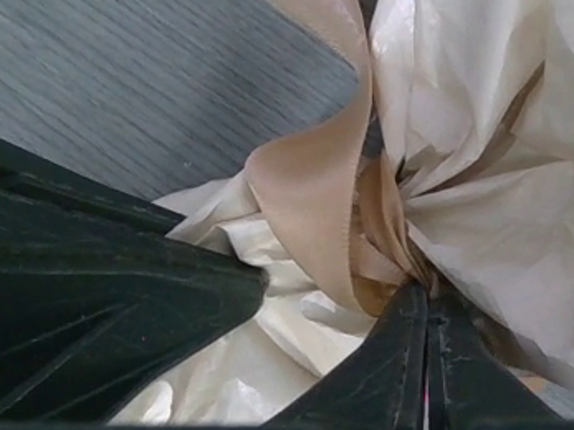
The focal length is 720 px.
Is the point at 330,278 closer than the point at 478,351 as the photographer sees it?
No

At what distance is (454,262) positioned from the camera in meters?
0.130

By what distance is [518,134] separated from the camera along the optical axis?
0.128m

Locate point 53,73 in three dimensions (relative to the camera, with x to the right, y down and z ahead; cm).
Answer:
(-6.1, -3.8, 21.1)

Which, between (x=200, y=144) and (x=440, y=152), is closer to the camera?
(x=440, y=152)

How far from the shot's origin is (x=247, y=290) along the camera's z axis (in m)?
0.156

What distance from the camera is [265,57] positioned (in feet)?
0.628

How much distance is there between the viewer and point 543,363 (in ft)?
0.380

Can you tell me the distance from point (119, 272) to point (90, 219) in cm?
1.1

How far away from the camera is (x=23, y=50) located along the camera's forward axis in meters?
0.213

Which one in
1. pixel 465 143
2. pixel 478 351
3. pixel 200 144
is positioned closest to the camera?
pixel 478 351

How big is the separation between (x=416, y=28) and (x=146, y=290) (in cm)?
7.1

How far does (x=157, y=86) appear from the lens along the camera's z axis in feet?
0.663

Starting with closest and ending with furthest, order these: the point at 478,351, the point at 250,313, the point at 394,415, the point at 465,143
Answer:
the point at 394,415 < the point at 478,351 < the point at 465,143 < the point at 250,313

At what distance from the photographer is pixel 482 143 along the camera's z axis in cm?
13.0

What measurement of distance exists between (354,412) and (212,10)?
5.38 inches

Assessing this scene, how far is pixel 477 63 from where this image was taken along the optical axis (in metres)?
0.128

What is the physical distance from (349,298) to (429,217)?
23 millimetres

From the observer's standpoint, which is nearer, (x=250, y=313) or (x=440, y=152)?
(x=440, y=152)

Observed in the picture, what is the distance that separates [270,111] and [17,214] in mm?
92

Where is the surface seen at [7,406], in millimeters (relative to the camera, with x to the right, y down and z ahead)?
(-44, 31, 127)

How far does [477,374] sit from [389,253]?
0.050 meters

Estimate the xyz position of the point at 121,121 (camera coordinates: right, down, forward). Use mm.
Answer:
(-43, -25, 207)
